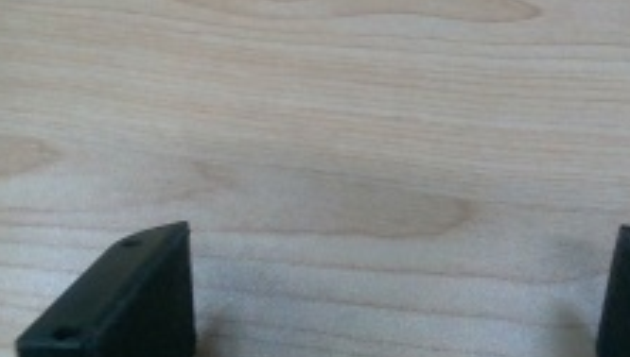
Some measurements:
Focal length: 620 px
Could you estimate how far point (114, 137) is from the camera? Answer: about 13.2 centimeters
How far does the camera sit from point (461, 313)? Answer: about 11.0 centimeters
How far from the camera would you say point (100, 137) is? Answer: about 13.2 centimeters
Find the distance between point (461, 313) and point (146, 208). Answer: about 6.4 centimeters
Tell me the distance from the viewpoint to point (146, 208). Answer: about 12.2 centimeters
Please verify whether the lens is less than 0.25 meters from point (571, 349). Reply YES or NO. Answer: YES
